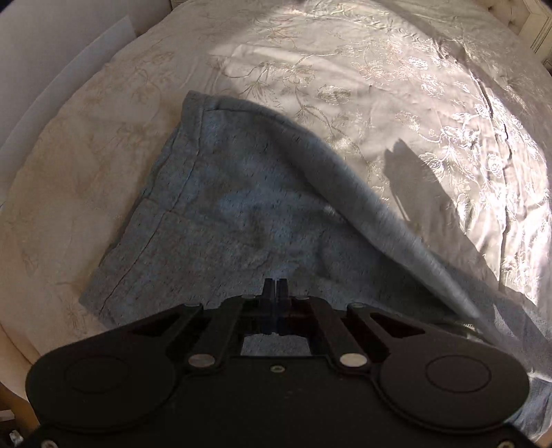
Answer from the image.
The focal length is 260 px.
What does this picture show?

It shows a black gripper over a folded blue-grey cloth lying on a cream patterned bedspread.

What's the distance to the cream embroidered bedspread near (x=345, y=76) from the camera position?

39.6 centimetres.

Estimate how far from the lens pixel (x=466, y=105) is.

41.4 centimetres.

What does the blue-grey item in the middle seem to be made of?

It seems to be made of a woven fabric, much like denim.

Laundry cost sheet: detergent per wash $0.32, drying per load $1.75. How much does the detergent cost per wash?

The detergent costs $0.32 per wash.

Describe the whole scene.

A blue-grey piece of cloth, possibly a garment, lies partly folded on a cream bedspread with a stitched pattern. A black gripper reaches in from the bottom of the view, and a shadow falls across the bedspread to the right of the cloth.

